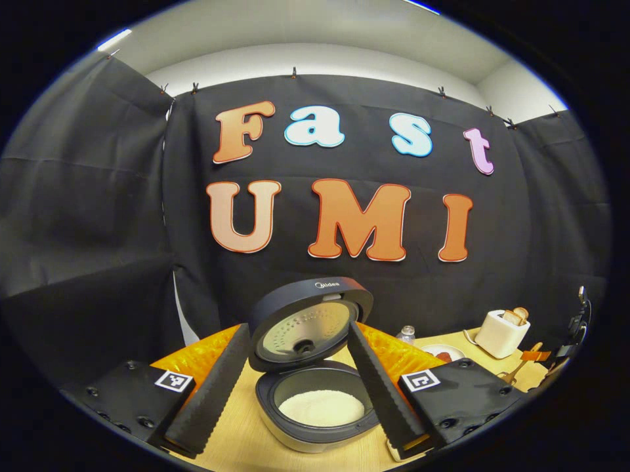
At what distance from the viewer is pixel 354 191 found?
69.5 centimetres

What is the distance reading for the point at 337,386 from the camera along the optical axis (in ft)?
1.066

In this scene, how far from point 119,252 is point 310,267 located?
696 mm

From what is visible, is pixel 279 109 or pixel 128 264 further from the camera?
pixel 279 109

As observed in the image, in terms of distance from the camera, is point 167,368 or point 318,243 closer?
point 167,368

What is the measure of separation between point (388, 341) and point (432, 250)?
2.341 ft

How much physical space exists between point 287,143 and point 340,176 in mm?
243

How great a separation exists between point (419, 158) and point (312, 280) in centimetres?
69.9

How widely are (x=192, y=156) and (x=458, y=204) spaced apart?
113.4 cm

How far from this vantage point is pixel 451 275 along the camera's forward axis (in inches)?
27.80

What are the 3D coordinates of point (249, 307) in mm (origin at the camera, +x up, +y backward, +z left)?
(-341, -793, 269)

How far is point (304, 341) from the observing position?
328 mm

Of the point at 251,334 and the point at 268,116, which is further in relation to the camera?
the point at 268,116

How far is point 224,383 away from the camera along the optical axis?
77 millimetres

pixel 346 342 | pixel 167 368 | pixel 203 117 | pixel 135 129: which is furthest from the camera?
pixel 203 117

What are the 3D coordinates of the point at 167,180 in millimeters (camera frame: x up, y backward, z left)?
(283, -726, 641)

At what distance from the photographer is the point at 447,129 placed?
0.666 meters

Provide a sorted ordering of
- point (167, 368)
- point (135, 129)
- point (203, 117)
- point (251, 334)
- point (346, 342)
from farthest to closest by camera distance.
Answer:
point (203, 117), point (135, 129), point (346, 342), point (251, 334), point (167, 368)

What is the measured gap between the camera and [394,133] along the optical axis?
0.678 m

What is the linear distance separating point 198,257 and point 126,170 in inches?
20.83

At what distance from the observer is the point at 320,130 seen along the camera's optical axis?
69.4 centimetres

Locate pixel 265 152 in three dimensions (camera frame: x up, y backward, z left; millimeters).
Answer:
(355, -708, 178)

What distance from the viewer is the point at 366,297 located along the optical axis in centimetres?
31.0
